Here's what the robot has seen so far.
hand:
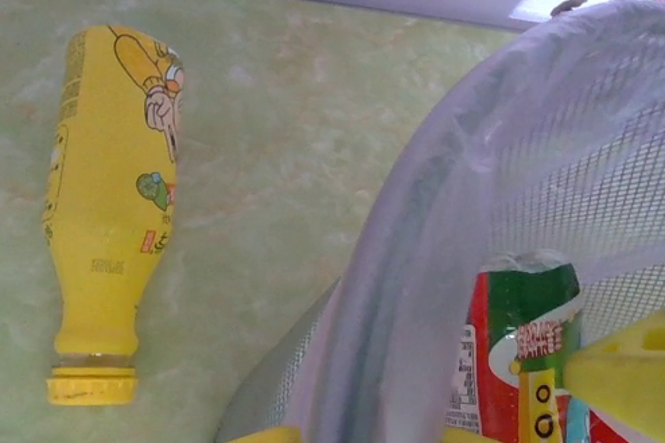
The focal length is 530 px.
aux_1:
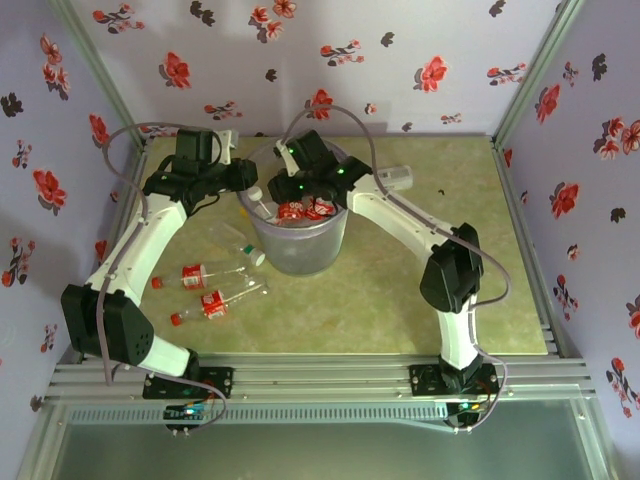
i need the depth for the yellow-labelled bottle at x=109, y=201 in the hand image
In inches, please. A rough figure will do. 11
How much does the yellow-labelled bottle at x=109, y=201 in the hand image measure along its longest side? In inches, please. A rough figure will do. 8
